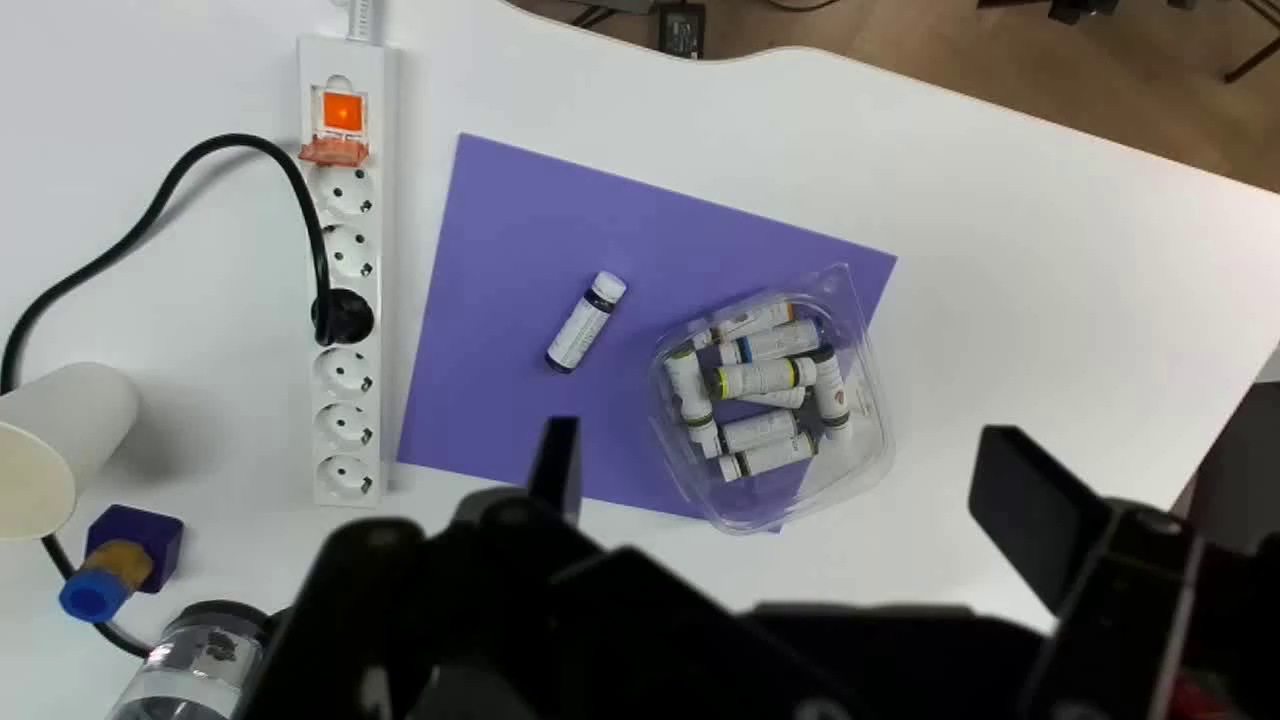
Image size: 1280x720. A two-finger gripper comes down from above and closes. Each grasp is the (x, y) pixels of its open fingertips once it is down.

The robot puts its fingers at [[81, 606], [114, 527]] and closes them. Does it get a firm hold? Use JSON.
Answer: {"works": true}

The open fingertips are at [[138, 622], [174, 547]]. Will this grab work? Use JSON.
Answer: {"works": false, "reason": "slips"}

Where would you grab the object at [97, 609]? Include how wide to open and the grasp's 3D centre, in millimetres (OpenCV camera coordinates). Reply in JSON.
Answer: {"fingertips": [[48, 562], [172, 584]], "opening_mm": 83, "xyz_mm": [-393, 156, 542]}

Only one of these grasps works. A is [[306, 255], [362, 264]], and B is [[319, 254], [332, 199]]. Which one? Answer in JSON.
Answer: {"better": "A", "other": "finger_hits_object"}

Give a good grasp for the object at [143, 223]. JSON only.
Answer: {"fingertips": [[267, 207], [376, 232]]}

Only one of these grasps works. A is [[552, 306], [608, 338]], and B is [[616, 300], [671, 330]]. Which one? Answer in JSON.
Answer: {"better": "A", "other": "finger_hits_object"}

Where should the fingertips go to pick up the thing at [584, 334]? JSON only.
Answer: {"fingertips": [[558, 303], [609, 331]]}

